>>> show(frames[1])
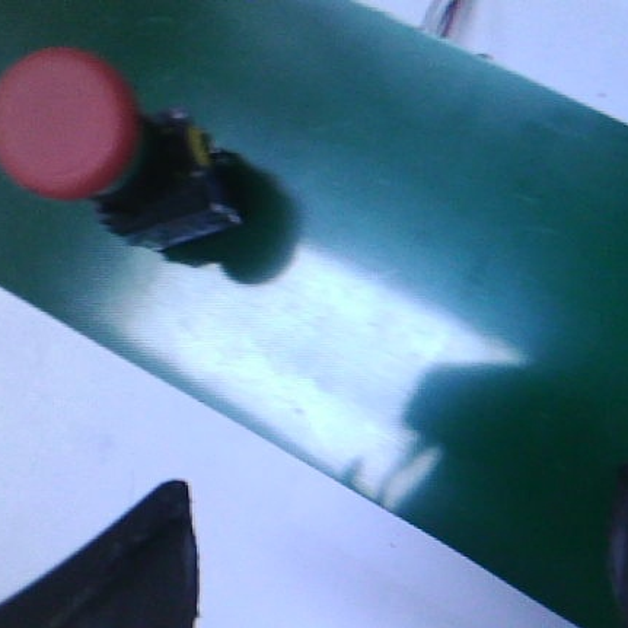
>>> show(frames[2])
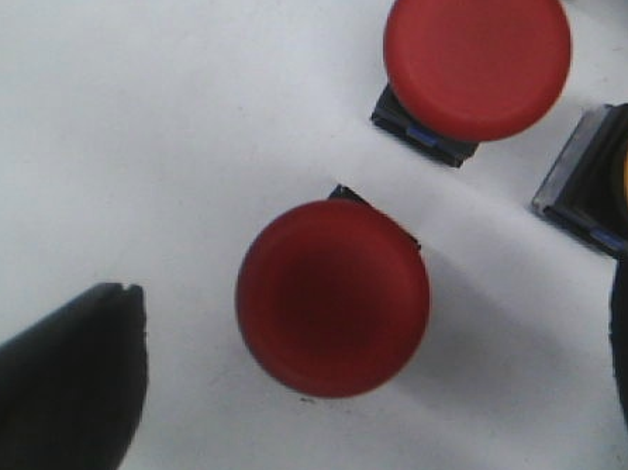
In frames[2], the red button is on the right.
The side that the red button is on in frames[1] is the left.
